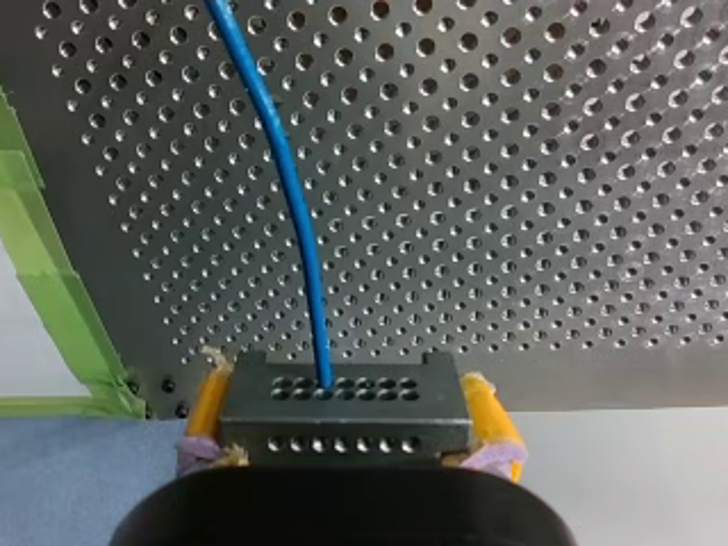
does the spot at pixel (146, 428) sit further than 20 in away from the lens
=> Yes.
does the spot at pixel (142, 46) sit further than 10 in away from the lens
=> Yes.
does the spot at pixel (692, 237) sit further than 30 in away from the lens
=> No.
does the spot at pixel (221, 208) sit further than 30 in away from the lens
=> No.
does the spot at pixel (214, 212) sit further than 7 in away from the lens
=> Yes.
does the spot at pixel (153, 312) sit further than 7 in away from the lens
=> Yes.
